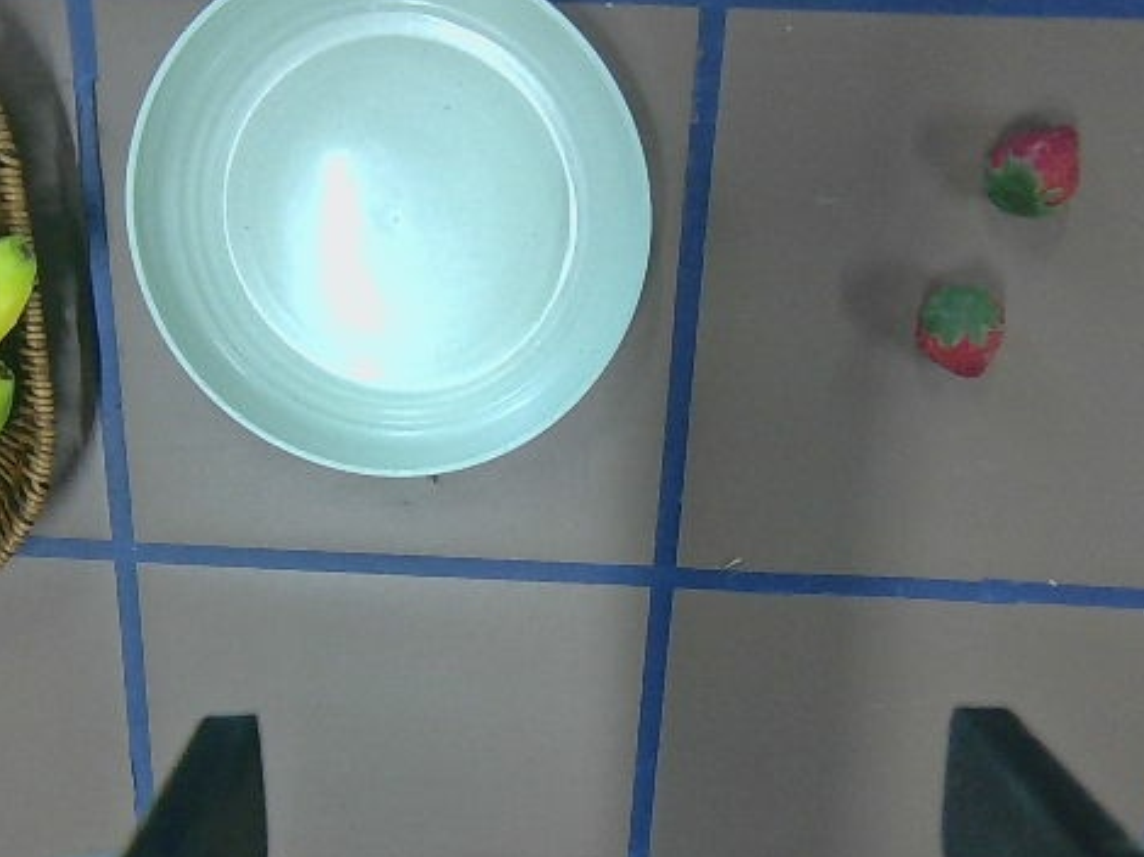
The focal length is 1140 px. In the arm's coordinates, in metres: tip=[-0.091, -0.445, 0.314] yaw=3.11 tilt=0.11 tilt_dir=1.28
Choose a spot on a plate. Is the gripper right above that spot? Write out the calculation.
Plate: pixel (390, 210)
Where the gripper would land: (588, 318)
Error right in the picture ≈ -0.076 m
Error up in the picture ≈ 0.041 m
Picture right, in the arm's axes = (cos(yaw), sin(yaw)) = (cos(3.11), sin(3.11)) = (-1.000, 0.032)
Picture up, in the arm's axes = (-sin(yaw), cos(yaw)) = (-0.032, -1.000)
Move = error right × picture right + error up × picture up = -0.076 × (-1.000, 0.032) + 0.041 × (-0.032, -1.000) = (0.075, -0.043) m
New position = tip + move = (-0.091, -0.445) + (0.075, -0.043) = (-0.016, -0.488) m
Distance to move = √(0.075² + (-0.043)²) = 0.086 m
Lined up (within 0.02 m)? 0.086 ≥ 0.02, so no
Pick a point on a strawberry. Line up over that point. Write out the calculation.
Strawberry: pixel (1033, 166)
Where the gripper would land: (588, 318)
Error right in the picture ≈ 0.158 m
Error up in the picture ≈ 0.055 m
Picture right, in the arm's axes = (cos(yaw), sin(yaw)) = (cos(3.11), sin(3.11)) = (-1.000, 0.032)
Picture up, in the arm's axes = (-sin(yaw), cos(yaw)) = (-0.032, -1.000)
Move = error right × picture right + error up × picture up = 0.158 × (-1.000, 0.032) + 0.055 × (-0.032, -1.000) = (-0.160, -0.050) m
New position = tip + move = (-0.091, -0.445) + (-0.160, -0.050) = (-0.251, -0.495) m
Distance to move = √((-0.160)² + (-0.050)²) = 0.168 m
Lined up before the move (within 0.02 m)? 0.168 ≥ 0.02, so no
